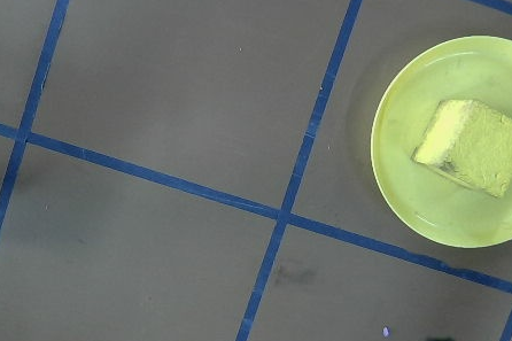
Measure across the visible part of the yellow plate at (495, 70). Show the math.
Actual size ~ 18.6 cm
Edge pixels: (474, 37), (474, 247)
Apparent size = 247 - 37 = 210 px
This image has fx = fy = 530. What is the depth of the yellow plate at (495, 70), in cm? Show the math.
Distance from the camera = focal length * actual size / apparent size = 530 * 18.6 / 210 = 46.9 cm
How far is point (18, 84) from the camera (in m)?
0.467
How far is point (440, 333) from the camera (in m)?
0.500
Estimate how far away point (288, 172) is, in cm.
48.1
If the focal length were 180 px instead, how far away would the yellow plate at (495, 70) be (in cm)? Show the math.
Distance from the camera = focal length * actual size / apparent size = 180 * 18.6 / 210 = 15.9 cm
